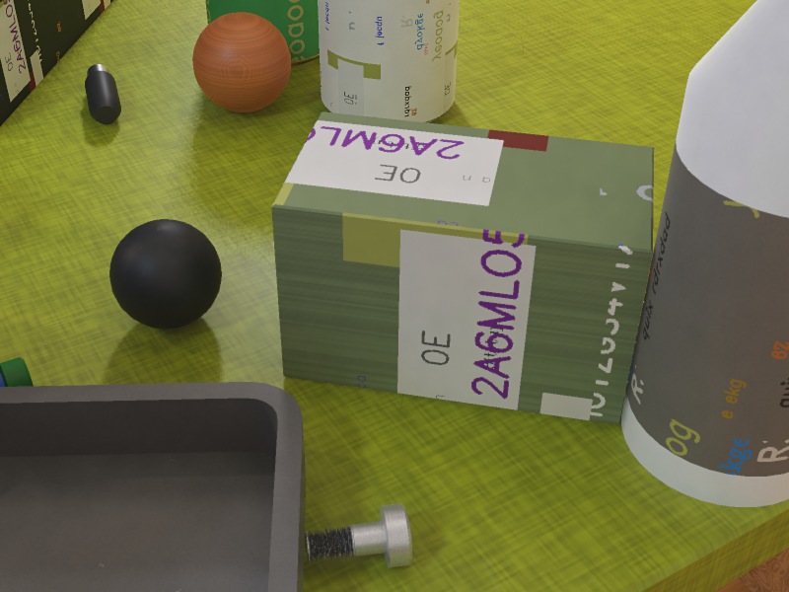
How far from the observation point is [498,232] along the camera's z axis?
13.57 inches

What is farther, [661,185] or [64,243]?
[661,185]

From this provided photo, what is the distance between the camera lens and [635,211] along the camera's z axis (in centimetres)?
35.5

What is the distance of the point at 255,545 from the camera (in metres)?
0.337

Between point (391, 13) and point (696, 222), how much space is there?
0.800 ft

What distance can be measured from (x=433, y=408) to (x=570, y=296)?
0.232 feet

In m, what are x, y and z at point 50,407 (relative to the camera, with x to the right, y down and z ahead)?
(-0.113, 0.037, 0.353)

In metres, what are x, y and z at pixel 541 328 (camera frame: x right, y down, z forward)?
(0.050, 0.011, 0.364)

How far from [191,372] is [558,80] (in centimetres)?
29.7

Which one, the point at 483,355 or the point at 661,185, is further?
the point at 661,185

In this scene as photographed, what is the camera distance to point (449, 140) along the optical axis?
0.390m

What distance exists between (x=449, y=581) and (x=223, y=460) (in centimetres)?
8.9

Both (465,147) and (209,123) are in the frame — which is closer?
(465,147)

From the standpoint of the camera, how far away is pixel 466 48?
2.065 feet

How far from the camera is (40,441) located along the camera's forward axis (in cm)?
36.2

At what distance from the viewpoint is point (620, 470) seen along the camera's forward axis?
1.208 ft

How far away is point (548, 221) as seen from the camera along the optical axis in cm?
34.9
